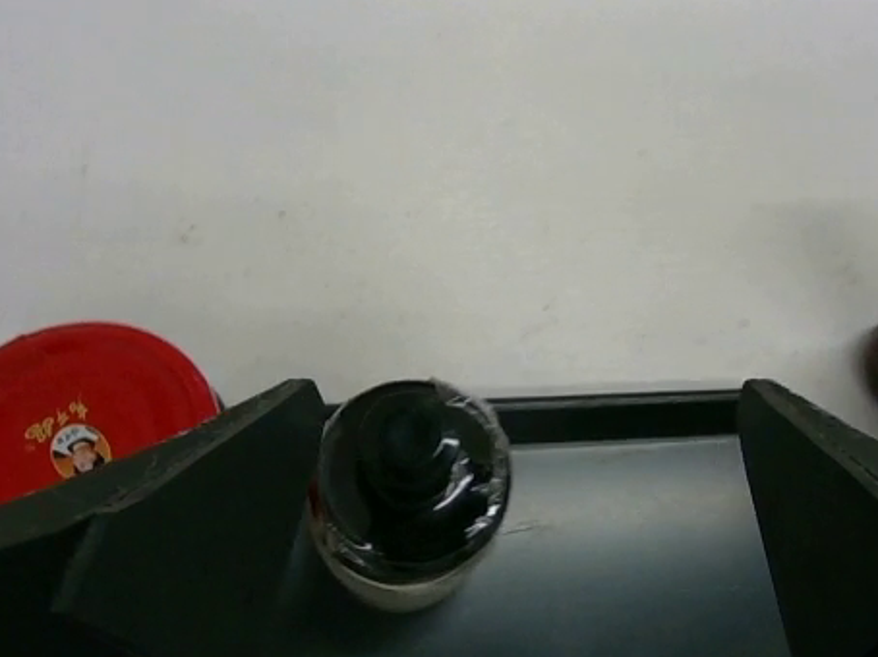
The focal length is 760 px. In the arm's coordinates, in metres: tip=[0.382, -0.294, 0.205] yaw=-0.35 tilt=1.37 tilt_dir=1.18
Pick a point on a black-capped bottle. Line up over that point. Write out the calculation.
Black-capped bottle: at (407, 501)
Spot straight below the gripper: (473, 490)
Offset right in the picture ≈ -0.018 m
Offset up in the picture ≈ -0.004 m
Picture right, in the arm's axes = (cos(yaw), sin(yaw)) = (cos(-0.35), sin(-0.35)) = (0.939, -0.343)
Picture up, in the arm's axes = (-sin(yaw), cos(yaw)) = (0.343, 0.939)
Move = offset right * picture right + offset up * picture up = -0.018 * (0.939, -0.343) + (-0.004) * (0.343, 0.939) = (-0.018, 0.002) m
Target = tip + move = (0.382, -0.294) + (-0.018, 0.002) = (0.364, -0.292) m
Distance to move = sqrt((-0.018)^2 + 0.002^2) = 0.018 m
Lined up already (within 0.02 m)? 0.018 < 0.02, so yes
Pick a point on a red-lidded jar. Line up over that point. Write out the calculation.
Red-lidded jar: at (64, 400)
Spot straight below the gripper: (473, 490)
Offset right in the picture ≈ -0.102 m
Offset up in the picture ≈ 0.010 m
Picture right, in the arm's axes = (cos(yaw), sin(yaw)) = (cos(-0.35), sin(-0.35)) = (0.939, -0.343)
Picture up, in the arm's axes = (-sin(yaw), cos(yaw)) = (0.343, 0.939)
Move = offset right * picture right + offset up * picture up = -0.102 * (0.939, -0.343) + 0.010 * (0.343, 0.939) = (-0.092, 0.044) m
Target = tip + move = (0.382, -0.294) + (-0.092, 0.044) = (0.290, -0.250) m
Distance to move = sqrt((-0.092)^2 + 0.044^2) = 0.102 m
Lined up already (within 0.02 m)? 0.102 >= 0.02, so no
